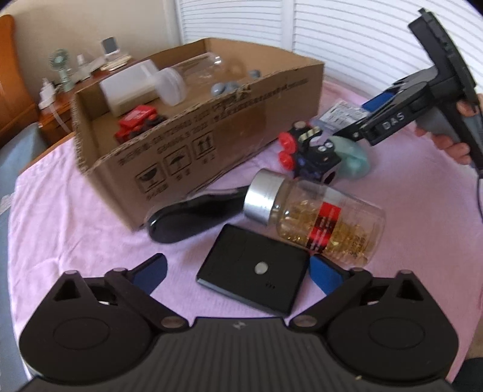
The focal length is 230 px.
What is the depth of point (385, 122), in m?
0.15
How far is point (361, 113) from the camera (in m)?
0.26
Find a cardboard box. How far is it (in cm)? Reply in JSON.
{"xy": [211, 127], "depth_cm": 16.0}
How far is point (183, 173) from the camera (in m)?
0.17
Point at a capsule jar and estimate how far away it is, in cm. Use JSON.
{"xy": [319, 217], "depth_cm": 12.8}
